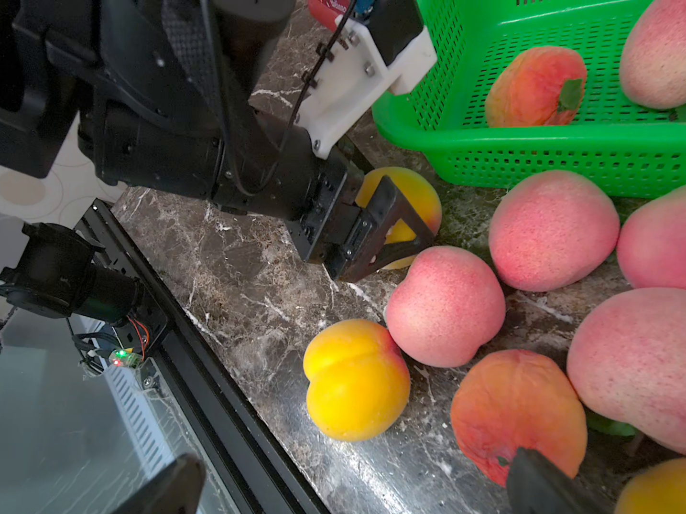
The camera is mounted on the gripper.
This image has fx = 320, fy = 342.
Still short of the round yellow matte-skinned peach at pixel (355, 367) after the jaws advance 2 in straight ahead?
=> yes
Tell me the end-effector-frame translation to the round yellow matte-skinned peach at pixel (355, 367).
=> Shift 0.4 cm left, 5.5 cm down and 10.7 cm forward.
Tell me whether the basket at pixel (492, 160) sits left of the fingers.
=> no
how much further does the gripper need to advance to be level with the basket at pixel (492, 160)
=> 19.8 cm along the approach axis.
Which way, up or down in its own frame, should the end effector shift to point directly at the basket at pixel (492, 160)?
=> To aim directly at the basket at pixel (492, 160), the end effector must shift, in its own frame, up.
